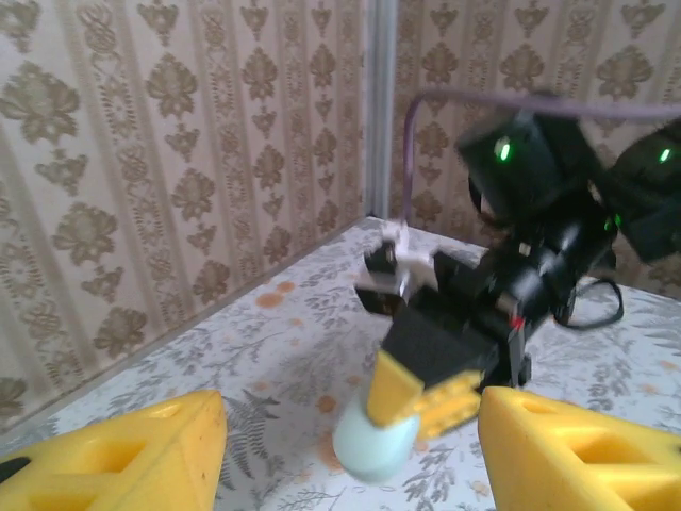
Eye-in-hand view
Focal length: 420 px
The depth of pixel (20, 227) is 40.0 cm.
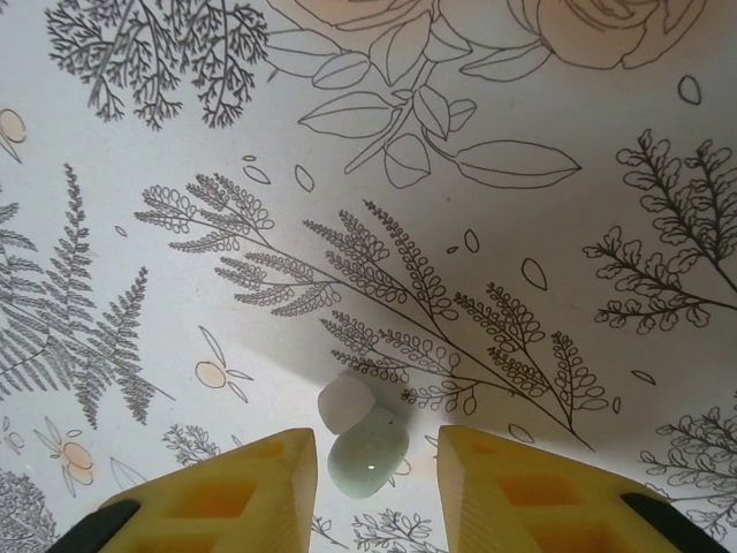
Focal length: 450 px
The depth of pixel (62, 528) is 15.9 cm.
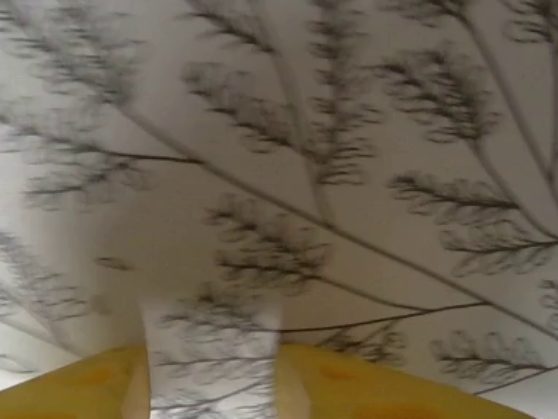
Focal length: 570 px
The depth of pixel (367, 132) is 7.6 cm.
